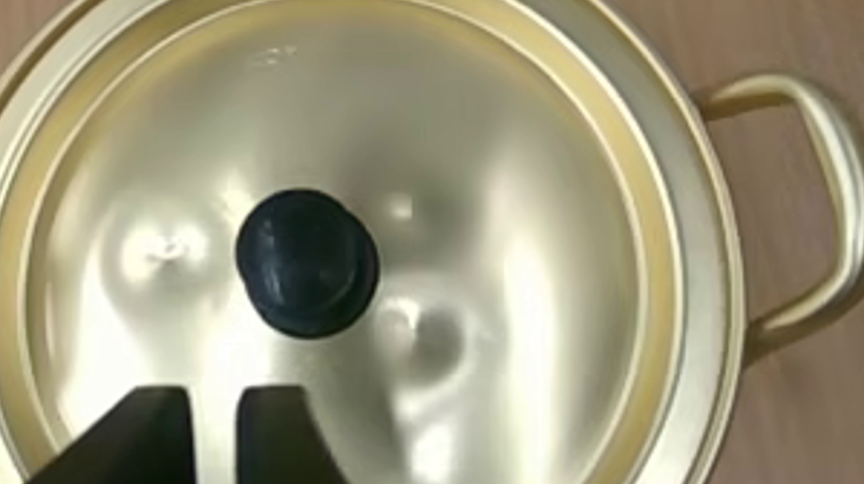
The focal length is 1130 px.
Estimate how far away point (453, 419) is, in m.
0.23
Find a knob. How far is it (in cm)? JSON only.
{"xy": [306, 263], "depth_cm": 21.1}
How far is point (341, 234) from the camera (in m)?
0.21
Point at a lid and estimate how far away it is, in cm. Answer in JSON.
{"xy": [508, 214], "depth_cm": 24.2}
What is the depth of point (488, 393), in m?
0.23
